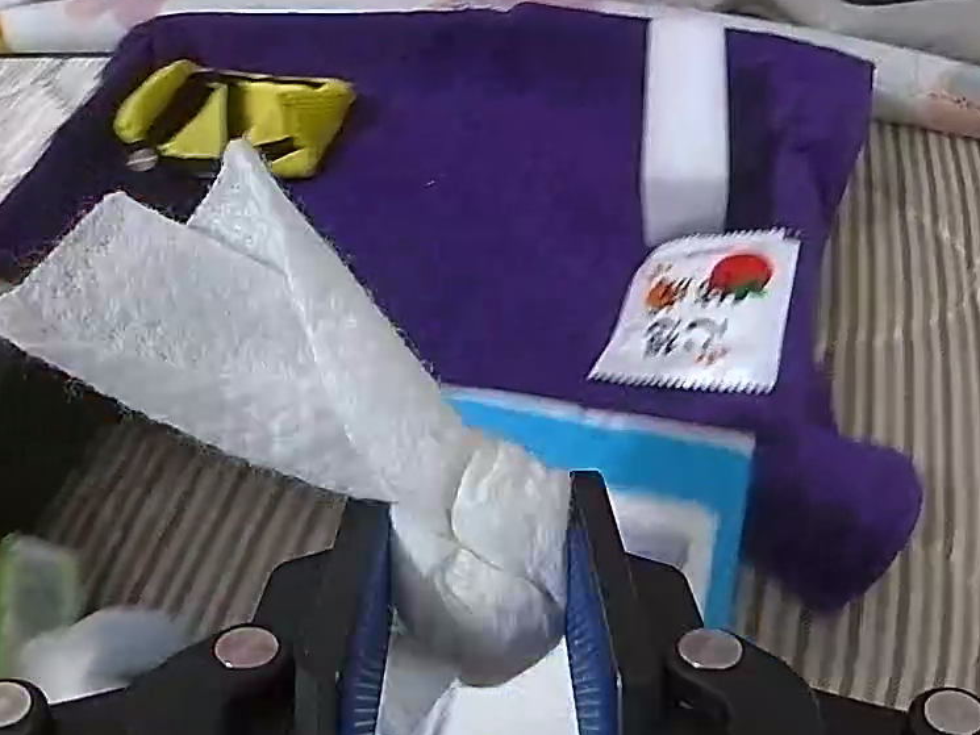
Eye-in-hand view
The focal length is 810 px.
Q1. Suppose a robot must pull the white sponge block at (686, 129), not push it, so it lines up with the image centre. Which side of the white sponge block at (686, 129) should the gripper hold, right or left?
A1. left

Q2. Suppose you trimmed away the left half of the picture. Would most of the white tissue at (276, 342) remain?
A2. no

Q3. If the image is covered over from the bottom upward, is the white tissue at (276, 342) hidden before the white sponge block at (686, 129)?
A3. yes

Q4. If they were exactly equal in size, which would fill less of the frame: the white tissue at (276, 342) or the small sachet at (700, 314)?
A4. the small sachet

